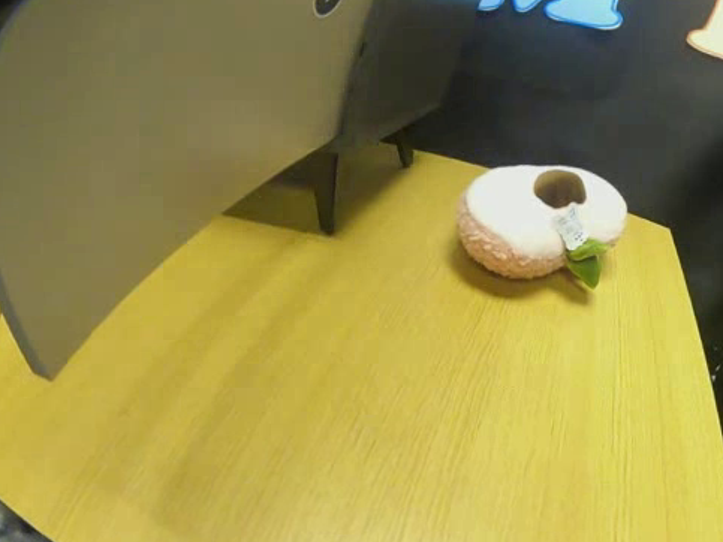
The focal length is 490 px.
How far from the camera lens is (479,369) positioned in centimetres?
38.0

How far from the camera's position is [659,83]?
27.96 inches

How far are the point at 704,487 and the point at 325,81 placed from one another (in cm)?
50.2

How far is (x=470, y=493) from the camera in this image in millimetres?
279

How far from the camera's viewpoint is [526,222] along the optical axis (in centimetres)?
44.9

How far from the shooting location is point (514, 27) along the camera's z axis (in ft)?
2.529

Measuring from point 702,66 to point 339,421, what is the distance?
2.929 ft

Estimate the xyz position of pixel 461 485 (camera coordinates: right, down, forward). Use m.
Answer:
(0.061, 0.161, 0.284)

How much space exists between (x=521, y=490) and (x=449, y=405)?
0.308ft

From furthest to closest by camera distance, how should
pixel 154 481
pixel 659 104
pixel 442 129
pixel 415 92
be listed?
pixel 442 129, pixel 659 104, pixel 415 92, pixel 154 481

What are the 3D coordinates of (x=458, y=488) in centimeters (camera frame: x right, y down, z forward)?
(5.8, 16.3, 28.2)

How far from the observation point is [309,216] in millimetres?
587

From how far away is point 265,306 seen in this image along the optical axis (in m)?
0.446

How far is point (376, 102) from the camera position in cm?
47.5

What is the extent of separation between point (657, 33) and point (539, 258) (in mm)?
636

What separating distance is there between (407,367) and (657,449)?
0.222 metres

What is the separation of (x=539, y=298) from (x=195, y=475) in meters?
0.374

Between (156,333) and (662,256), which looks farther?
(662,256)

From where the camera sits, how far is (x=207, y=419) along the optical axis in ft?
1.102

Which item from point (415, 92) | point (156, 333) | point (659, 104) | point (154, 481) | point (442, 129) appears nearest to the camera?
point (154, 481)

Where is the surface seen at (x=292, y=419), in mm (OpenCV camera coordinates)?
(-55, 117, 335)

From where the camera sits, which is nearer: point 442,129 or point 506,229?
point 506,229
